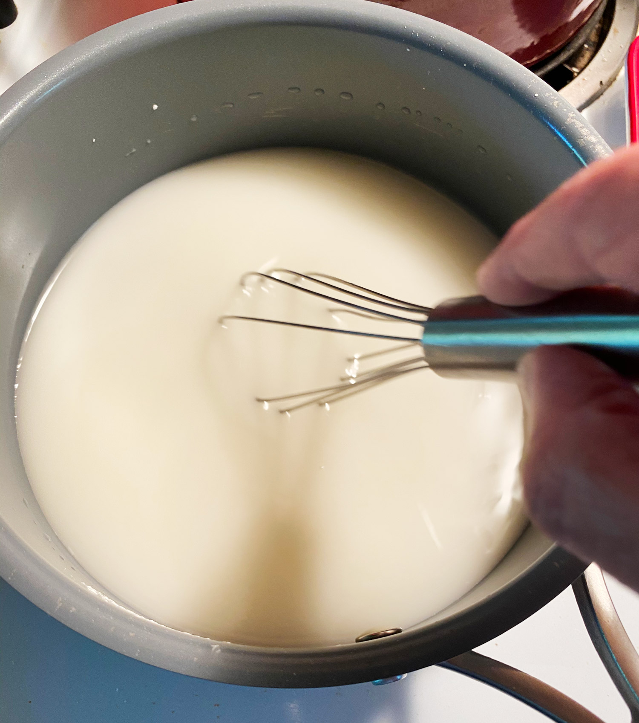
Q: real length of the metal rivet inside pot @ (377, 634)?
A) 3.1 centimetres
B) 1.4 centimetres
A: B
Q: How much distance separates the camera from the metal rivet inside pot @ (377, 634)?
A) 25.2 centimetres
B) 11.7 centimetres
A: A
